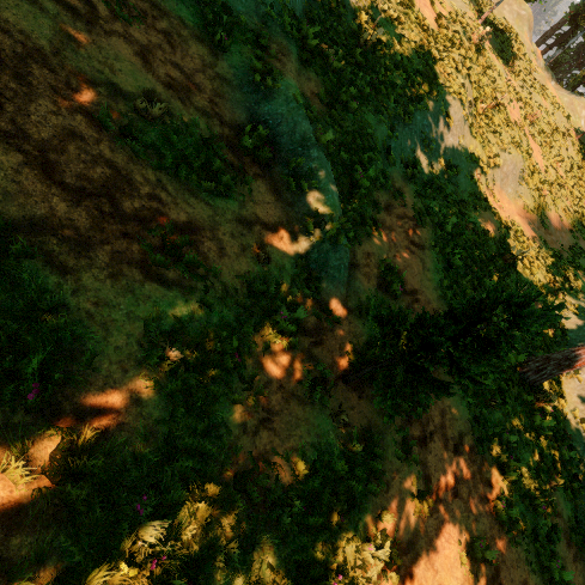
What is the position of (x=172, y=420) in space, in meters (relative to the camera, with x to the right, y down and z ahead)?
(-1.47, 1.59, 4.58)

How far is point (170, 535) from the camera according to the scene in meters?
3.98

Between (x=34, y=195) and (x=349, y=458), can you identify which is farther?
(x=349, y=458)

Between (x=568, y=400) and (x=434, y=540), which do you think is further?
(x=568, y=400)

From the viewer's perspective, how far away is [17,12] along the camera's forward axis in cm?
526

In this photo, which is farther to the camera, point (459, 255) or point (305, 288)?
point (459, 255)

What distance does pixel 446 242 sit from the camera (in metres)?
12.7

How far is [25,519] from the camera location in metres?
3.15

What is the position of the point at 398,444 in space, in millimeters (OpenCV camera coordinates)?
(2136, 3069, 7436)

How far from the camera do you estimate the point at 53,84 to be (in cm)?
522

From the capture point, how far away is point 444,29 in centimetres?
1621

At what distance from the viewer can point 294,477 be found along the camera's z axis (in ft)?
18.4

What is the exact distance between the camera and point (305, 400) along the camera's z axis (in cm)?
647

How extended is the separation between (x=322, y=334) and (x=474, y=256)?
26.4 feet

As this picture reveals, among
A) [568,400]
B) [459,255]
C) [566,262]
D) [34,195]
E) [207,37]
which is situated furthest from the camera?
[566,262]

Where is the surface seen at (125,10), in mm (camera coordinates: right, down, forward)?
(-2775, -4628, 6787)

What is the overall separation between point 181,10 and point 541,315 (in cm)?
844

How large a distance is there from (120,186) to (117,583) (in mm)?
4676

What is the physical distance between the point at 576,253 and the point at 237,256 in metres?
19.8

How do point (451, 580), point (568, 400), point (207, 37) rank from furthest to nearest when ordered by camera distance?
point (568, 400) > point (207, 37) > point (451, 580)

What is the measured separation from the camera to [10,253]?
3.85m

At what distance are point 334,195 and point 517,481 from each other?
28.6 ft

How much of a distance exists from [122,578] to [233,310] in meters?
3.63
